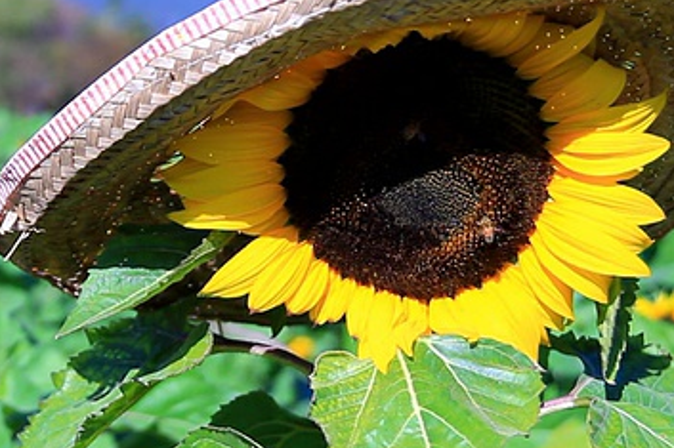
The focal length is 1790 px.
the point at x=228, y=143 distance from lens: 83.3 centimeters
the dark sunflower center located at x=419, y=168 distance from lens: 83.3 centimeters
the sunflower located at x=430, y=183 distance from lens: 83.3 centimeters
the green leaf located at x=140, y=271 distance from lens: 84.4 centimeters
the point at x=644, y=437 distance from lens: 83.1 centimeters
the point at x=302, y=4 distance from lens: 73.9 centimeters
